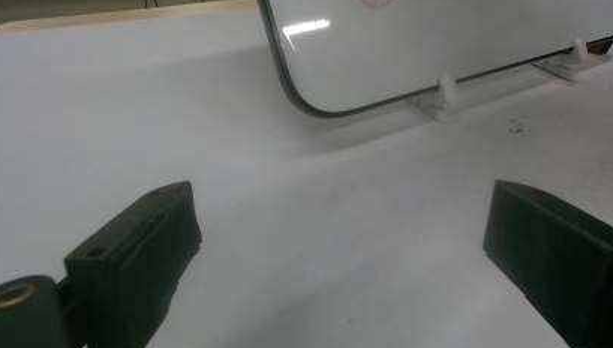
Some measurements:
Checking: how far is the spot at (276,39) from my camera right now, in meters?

0.187 meters.

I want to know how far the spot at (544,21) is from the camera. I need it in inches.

10.9 inches.

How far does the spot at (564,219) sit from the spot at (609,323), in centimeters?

2.1 centimeters.

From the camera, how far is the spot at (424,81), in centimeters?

22.8 centimeters.

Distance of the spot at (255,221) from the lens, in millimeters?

179 millimeters.

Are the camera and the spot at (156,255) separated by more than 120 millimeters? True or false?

False.

